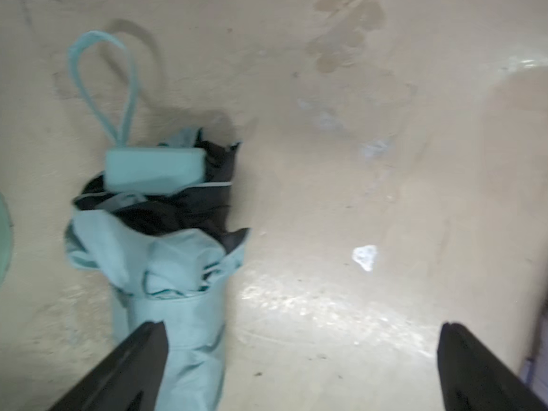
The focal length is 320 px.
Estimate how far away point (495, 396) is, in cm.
7.0
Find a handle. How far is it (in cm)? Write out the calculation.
Pixel: (91, 37)
Opposite edges: (85, 100), (136, 72)
Span in the image = sqrt((136 - 85)^2 + (100 - 72)^2) = 58 px
Physical span: about 3.9 cm
Depth = focal length * physical span / span in the image = 320 * 3.9 / 58 = 21.5 cm
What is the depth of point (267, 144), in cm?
21.3
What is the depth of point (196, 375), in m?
0.172
